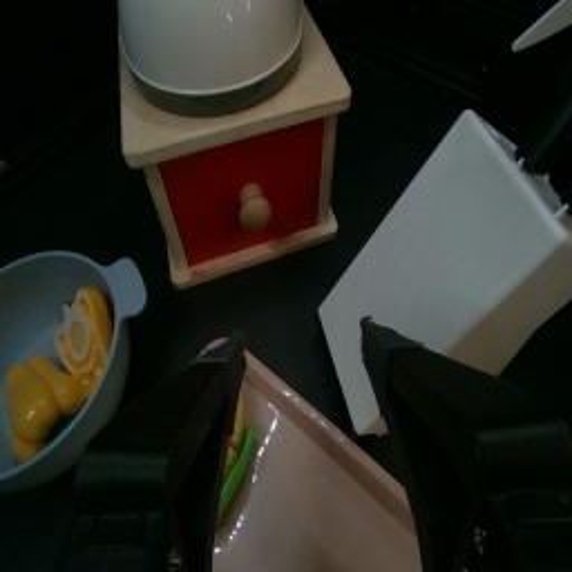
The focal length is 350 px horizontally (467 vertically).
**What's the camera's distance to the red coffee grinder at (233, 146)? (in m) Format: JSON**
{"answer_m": 0.232}

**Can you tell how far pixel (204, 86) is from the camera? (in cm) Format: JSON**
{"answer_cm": 20.8}

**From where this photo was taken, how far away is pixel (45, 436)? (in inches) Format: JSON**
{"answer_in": 8.6}

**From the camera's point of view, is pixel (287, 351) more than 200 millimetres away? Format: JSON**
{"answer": true}

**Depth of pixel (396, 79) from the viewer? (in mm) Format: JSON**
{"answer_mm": 422}

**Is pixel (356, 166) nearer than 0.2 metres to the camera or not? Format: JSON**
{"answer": false}

